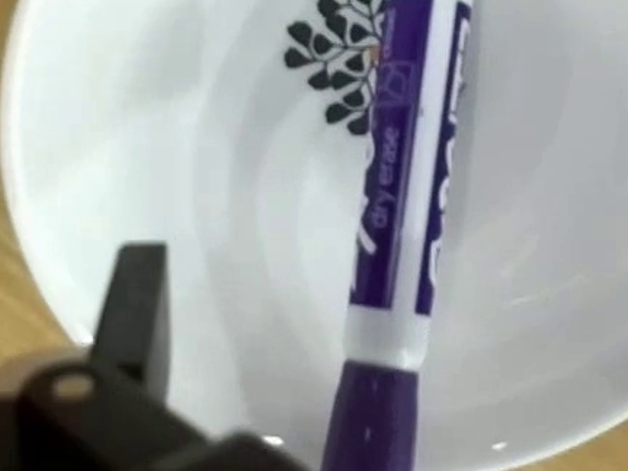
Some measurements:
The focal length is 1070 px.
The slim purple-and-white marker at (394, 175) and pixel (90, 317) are 6.0 centimetres apart.
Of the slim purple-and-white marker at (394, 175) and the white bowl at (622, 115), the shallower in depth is the slim purple-and-white marker.
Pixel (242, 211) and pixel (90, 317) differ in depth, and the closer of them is pixel (90, 317).
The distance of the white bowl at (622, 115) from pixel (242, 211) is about 8.4 centimetres.
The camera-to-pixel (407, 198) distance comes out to 19.5 centimetres.
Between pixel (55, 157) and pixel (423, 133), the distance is 6.7 centimetres.
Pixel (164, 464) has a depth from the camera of 9.7 centimetres.
